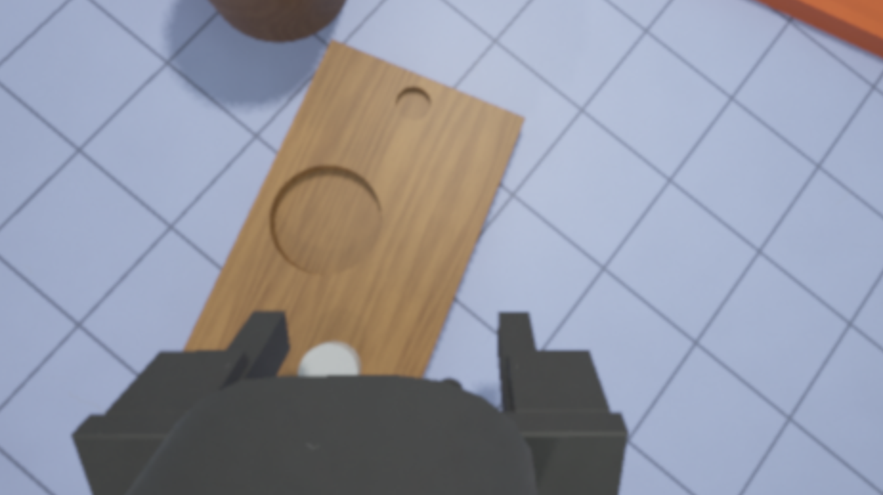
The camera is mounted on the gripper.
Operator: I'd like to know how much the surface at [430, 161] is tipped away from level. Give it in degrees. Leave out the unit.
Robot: 0
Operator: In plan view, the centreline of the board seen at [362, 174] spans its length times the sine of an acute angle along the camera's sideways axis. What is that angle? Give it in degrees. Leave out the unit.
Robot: 25
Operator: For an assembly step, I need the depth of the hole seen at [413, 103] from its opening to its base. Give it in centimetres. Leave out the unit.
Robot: 0.4
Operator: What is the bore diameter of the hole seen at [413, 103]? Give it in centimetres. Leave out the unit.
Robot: 1.4
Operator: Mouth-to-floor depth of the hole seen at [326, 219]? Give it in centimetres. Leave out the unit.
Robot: 0.7
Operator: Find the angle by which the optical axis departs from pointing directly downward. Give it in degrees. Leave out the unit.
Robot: 4
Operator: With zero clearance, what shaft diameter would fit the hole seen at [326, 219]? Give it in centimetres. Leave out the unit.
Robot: 4.1
